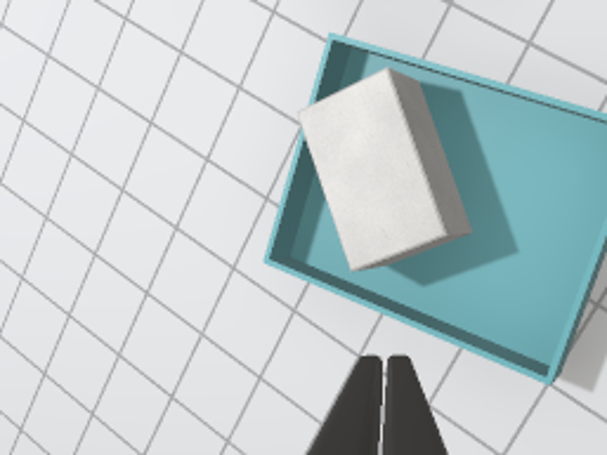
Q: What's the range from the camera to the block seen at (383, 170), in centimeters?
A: 25.5 centimeters
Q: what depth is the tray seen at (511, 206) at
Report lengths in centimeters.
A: 26.4 centimeters
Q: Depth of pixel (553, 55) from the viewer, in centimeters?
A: 25.9 centimeters
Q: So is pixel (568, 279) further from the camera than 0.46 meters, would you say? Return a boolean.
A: False
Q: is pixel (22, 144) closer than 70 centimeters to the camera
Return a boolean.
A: True
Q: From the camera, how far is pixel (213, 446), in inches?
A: 13.2 inches
